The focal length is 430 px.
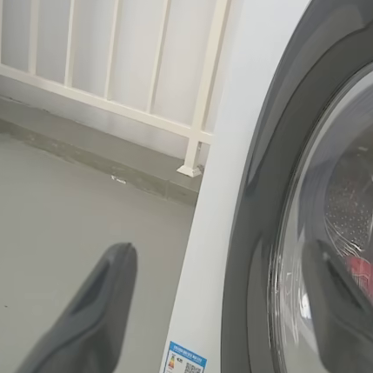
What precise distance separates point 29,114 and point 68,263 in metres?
0.937

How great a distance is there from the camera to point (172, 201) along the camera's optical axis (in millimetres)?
1468

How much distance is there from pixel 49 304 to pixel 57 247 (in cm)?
23.0

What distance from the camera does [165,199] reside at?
4.828 ft

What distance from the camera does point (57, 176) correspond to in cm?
150.9

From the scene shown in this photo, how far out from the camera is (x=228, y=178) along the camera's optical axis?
53.1 cm

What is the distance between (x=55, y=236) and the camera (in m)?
1.151

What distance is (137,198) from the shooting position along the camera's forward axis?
4.759 feet

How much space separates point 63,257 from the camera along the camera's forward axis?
41.85 inches

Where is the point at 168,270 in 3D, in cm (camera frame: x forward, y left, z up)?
(108.1, 4.1, -21.4)

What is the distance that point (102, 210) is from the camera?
1326mm

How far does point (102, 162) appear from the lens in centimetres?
159.1

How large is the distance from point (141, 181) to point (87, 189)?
0.641 ft

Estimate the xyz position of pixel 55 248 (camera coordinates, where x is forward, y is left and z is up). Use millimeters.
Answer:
(1095, 329, -158)

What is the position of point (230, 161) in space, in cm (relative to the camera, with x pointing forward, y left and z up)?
(52.4, -5.6, 3.1)
